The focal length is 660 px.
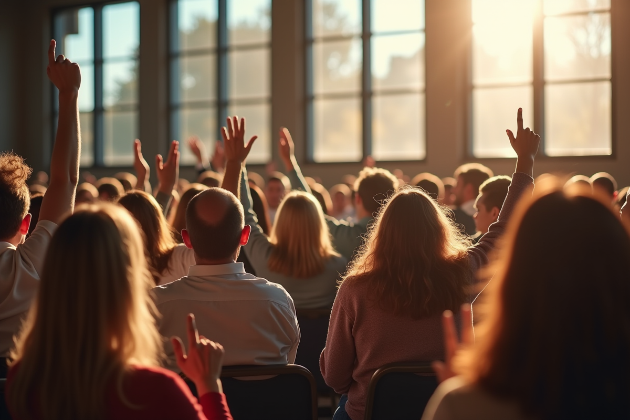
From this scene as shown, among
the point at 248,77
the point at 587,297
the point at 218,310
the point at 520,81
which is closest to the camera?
the point at 587,297

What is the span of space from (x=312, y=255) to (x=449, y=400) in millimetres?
2459

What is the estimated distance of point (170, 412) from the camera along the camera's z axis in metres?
1.16

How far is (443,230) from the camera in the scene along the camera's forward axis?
216cm

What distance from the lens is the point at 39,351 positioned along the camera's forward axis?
1.18 metres

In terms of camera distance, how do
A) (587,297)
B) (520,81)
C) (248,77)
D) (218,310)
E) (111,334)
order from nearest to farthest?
(587,297), (111,334), (218,310), (520,81), (248,77)

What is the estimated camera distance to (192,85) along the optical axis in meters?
13.7

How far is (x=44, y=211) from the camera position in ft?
6.73

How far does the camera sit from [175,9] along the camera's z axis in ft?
45.2

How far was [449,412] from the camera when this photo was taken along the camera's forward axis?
1.04 m

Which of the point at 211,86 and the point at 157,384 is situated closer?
the point at 157,384

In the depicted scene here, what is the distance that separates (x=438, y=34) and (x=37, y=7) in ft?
30.4

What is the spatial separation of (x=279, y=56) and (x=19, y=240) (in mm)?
10868

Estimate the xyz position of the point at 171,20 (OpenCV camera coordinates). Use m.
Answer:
(-3.02, -3.98, 13.79)

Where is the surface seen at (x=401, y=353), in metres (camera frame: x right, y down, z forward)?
(0.28, 0.46, 2.12)

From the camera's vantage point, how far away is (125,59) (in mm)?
14281

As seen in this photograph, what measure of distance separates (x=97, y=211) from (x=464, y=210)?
4273 mm

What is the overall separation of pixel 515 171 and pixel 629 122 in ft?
28.7

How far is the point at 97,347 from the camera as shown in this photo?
3.85 feet

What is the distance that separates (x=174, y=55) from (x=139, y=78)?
0.90m

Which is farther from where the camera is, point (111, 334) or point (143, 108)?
point (143, 108)

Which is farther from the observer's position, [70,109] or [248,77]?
[248,77]

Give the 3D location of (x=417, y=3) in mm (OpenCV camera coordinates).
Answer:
(1863, -3739, 11914)
